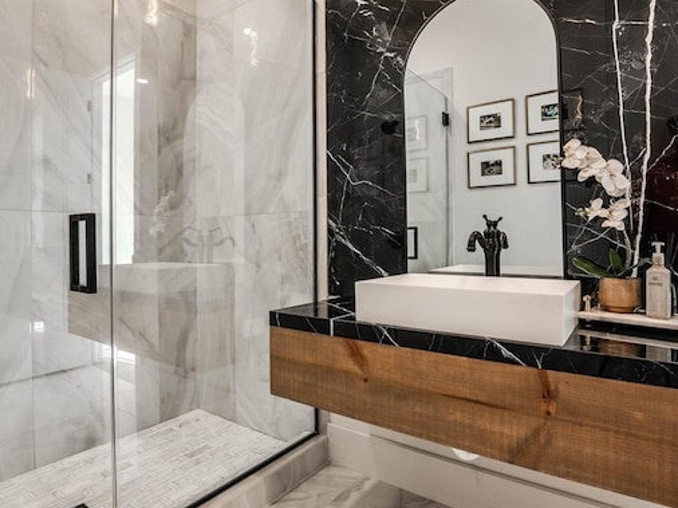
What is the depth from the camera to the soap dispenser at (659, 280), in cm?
128.9
